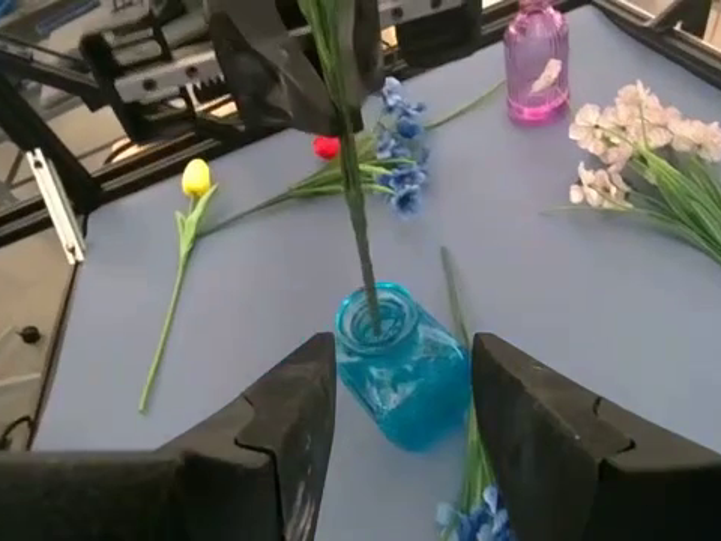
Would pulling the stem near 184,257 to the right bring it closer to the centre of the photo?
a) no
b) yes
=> b) yes
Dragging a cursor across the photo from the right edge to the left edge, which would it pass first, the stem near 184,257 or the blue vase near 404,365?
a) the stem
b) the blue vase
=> b) the blue vase
